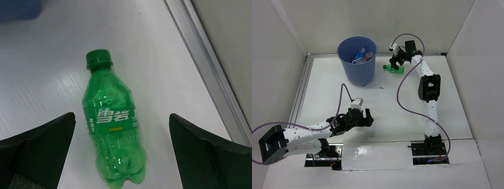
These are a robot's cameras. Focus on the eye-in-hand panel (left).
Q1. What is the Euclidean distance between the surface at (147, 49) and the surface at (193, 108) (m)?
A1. approximately 0.117 m

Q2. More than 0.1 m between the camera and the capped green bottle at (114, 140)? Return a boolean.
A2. true

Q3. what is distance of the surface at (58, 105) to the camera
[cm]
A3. approximately 22.0 cm

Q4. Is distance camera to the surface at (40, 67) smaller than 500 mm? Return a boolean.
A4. true

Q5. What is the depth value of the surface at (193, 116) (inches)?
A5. approximately 10.1 in

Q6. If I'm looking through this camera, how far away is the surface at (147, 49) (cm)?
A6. approximately 24.5 cm

